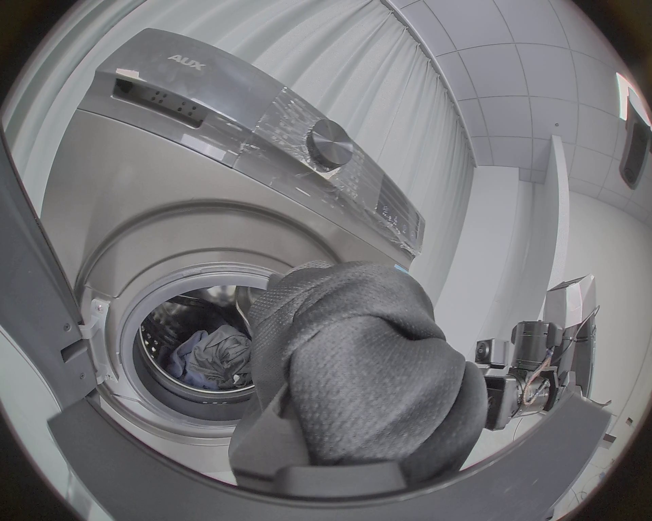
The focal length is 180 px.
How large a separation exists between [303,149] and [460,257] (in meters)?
2.579

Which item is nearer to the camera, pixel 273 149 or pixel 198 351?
pixel 273 149

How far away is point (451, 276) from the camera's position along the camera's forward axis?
201.3 cm

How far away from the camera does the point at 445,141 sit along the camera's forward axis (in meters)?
1.288

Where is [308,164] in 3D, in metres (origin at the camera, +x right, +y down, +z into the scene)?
(-0.018, -0.105, 0.180)

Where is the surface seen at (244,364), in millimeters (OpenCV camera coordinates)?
(-184, 241, 348)

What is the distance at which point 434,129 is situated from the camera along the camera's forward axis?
3.727ft

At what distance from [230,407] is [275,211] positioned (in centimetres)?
38.3

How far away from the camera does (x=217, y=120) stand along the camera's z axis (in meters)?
0.121

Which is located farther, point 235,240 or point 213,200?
point 235,240

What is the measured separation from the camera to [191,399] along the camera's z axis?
22.8 centimetres

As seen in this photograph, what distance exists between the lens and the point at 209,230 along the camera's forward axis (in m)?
0.160

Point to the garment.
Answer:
(366, 365)

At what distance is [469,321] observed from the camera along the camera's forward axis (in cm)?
171.3

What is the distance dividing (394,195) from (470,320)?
234.5 cm

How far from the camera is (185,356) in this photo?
0.293 metres

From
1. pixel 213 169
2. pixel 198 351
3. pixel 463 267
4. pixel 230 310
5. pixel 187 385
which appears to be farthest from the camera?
pixel 463 267

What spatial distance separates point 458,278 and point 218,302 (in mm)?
2522
